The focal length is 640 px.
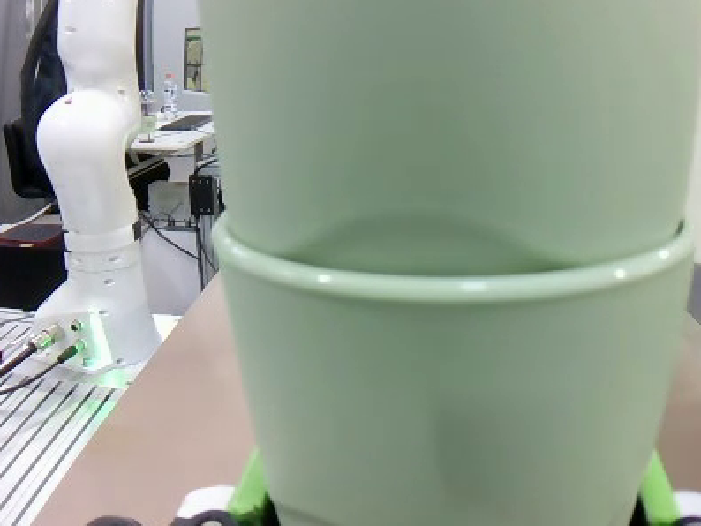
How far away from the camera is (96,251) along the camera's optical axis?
2.780 feet

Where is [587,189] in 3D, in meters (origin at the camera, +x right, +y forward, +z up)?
(0.027, 0.068, 0.008)

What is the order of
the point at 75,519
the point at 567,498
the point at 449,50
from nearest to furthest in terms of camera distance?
the point at 449,50 → the point at 567,498 → the point at 75,519

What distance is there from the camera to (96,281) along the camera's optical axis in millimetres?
861

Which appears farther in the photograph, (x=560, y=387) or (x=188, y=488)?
(x=188, y=488)

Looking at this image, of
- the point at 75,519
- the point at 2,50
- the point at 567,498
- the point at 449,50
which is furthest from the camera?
the point at 2,50

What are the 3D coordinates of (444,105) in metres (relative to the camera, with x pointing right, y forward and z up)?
(0.010, 0.065, 0.017)

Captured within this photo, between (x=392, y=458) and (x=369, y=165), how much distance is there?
3.8 centimetres

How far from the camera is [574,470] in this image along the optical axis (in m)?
0.081

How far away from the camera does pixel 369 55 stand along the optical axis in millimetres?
65

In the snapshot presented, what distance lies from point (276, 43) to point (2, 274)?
2401 millimetres

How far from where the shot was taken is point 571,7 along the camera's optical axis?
60 mm

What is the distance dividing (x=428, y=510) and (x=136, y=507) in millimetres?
423

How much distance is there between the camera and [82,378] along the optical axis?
0.858m

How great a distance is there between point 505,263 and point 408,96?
23 mm

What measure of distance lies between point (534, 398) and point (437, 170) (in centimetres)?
3.1

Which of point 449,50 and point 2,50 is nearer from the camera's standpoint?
point 449,50

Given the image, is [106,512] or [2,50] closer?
[106,512]

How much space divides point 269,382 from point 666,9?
7.1cm

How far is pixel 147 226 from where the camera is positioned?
8.272 ft

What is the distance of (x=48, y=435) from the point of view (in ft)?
2.426

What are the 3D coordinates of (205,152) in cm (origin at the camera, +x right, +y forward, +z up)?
(-59.1, 250.8, 44.2)

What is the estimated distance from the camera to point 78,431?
2.469 feet
